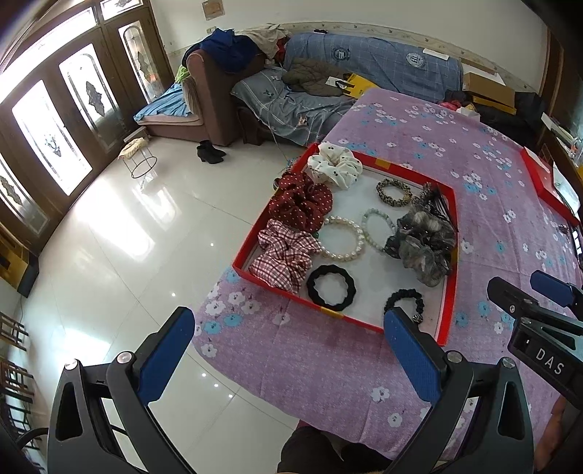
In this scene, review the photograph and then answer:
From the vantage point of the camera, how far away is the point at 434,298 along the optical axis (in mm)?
239

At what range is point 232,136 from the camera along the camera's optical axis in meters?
1.771

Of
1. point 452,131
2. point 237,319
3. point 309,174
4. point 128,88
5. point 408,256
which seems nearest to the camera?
point 408,256

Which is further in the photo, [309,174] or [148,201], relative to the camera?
[148,201]

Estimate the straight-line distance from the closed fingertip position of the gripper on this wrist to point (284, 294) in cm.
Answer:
11.7

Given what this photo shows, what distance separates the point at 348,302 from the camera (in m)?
0.242

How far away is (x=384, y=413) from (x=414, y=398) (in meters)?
0.038

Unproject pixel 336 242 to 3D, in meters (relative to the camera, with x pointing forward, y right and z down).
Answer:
(0.289, 0.060, -0.002)

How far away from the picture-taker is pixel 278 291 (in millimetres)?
248

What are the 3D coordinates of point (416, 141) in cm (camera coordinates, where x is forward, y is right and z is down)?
(42.3, 29.5, -23.8)

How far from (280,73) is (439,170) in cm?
173.2

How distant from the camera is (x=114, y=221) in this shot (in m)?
1.574

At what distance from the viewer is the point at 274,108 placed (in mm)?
1336

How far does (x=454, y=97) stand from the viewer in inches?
36.71

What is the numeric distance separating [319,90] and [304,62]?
1.152ft

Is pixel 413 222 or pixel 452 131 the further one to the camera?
pixel 452 131

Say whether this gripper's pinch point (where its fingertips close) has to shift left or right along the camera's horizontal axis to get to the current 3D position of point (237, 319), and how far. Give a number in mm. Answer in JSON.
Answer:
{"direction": "left", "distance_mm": 62}

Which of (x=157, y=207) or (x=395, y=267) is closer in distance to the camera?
(x=395, y=267)

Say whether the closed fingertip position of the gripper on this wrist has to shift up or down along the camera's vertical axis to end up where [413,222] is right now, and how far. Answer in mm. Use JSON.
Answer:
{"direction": "up", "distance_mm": 63}

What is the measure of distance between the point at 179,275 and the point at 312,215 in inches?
46.81

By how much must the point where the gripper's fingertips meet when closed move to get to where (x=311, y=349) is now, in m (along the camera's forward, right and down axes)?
(0.096, 0.024, 0.081)

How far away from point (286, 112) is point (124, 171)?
2054 millimetres

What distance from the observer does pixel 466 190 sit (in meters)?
0.333

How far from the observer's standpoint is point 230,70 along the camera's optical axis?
126.5cm

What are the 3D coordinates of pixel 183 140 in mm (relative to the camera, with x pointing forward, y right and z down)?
(2061, -1170, -1121)

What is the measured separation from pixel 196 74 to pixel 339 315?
1800mm

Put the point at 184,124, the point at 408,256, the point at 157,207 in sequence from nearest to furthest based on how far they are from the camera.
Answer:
the point at 408,256, the point at 157,207, the point at 184,124
